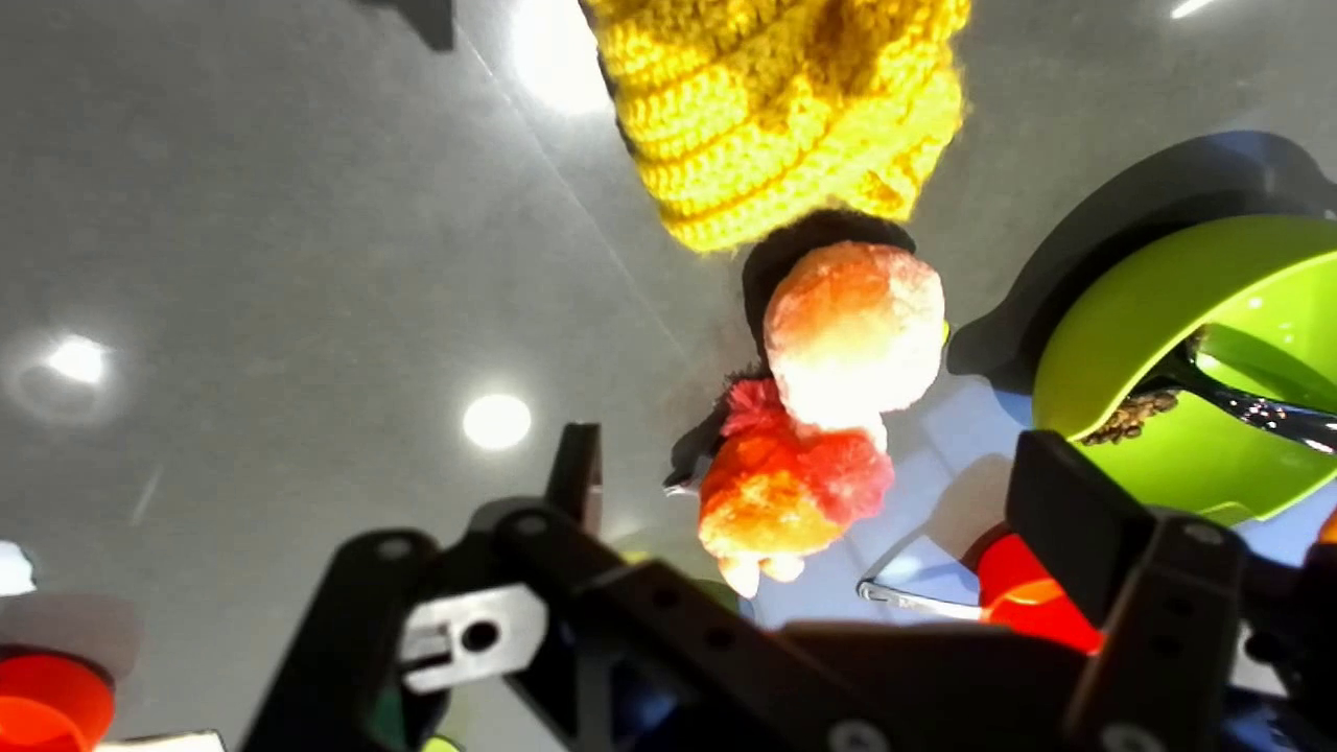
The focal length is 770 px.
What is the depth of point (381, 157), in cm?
30.3
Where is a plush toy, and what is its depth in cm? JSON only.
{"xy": [816, 449], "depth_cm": 36.7}
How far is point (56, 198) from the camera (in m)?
0.290
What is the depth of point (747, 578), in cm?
45.8
